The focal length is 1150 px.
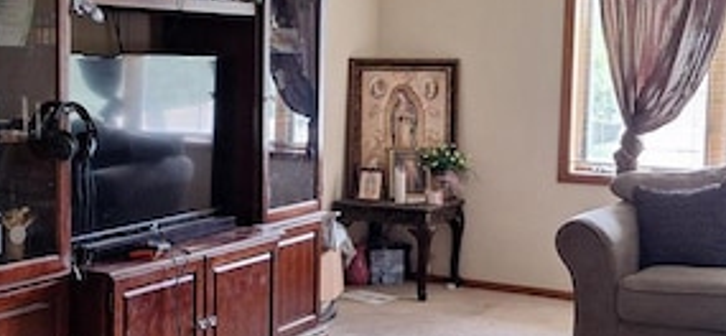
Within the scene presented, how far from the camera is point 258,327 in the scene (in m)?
4.61

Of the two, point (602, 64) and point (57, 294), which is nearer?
point (57, 294)

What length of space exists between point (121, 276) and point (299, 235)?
1315 mm

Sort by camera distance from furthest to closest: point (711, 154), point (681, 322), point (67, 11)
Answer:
point (711, 154) > point (681, 322) > point (67, 11)

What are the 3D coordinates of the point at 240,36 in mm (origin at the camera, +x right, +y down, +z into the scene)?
(-509, -545, 4759)

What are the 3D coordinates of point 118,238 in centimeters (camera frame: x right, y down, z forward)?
(-88, 25, 410)

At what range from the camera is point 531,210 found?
6.52 meters

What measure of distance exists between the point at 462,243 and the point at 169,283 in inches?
116

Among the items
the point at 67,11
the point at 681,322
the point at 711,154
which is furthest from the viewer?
the point at 711,154

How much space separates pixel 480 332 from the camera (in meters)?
5.60

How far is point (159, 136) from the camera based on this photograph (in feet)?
14.3

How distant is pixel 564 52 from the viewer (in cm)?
633

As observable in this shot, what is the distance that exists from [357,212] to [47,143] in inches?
115

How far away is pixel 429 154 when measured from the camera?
644 cm

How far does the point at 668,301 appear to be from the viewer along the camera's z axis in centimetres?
463

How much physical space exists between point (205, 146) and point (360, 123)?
6.86ft

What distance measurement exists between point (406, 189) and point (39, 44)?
3.14 meters

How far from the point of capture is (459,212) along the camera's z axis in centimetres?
662

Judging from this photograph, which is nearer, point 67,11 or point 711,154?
point 67,11

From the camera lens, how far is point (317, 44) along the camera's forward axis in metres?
5.19

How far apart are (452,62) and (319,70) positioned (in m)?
1.57

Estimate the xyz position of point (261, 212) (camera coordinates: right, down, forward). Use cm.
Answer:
(-42, 18, 476)

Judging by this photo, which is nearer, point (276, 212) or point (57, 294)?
point (57, 294)
